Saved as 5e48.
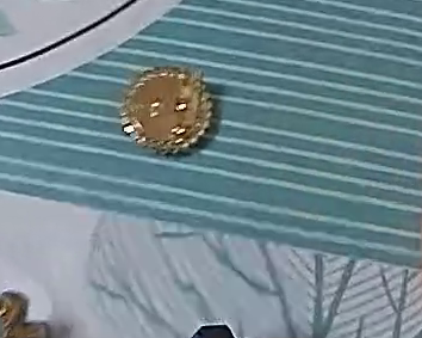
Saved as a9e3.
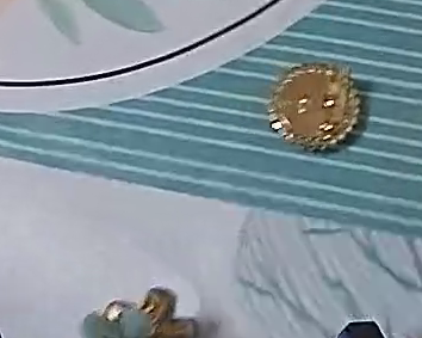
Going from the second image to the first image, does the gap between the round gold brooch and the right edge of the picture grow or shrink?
grow
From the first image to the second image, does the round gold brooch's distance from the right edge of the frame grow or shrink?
shrink
